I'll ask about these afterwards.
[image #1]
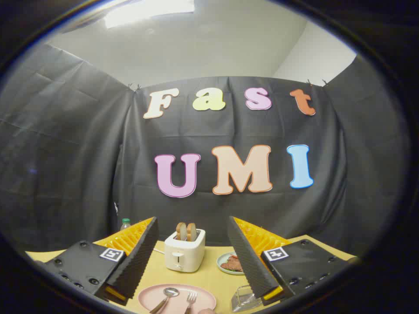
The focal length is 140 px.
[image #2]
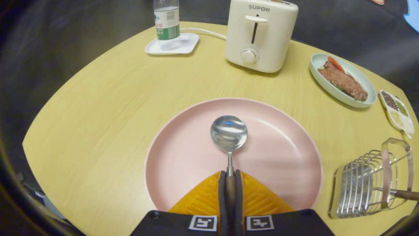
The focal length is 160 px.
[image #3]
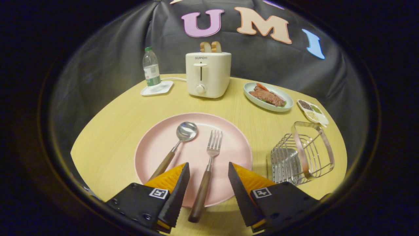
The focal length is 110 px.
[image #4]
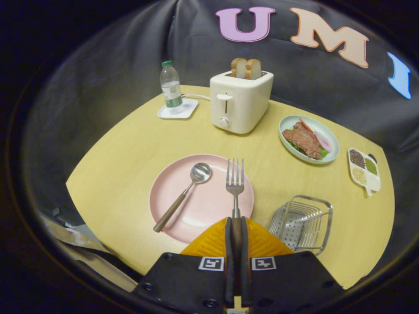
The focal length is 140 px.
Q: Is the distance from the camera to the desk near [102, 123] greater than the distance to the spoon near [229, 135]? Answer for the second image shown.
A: yep
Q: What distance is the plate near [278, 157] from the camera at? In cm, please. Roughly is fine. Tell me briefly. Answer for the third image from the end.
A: The camera is 19 cm from the plate near [278, 157].
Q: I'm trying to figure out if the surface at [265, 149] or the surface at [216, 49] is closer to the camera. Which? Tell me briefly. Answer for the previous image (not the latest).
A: That would be the surface at [265, 149].
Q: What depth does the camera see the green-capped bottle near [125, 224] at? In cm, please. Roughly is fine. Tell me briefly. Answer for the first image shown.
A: Looks like 43 cm.
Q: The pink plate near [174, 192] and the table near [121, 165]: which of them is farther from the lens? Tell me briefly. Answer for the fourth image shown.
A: The table, by depth.
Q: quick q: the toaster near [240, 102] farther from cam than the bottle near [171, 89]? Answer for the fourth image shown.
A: nope
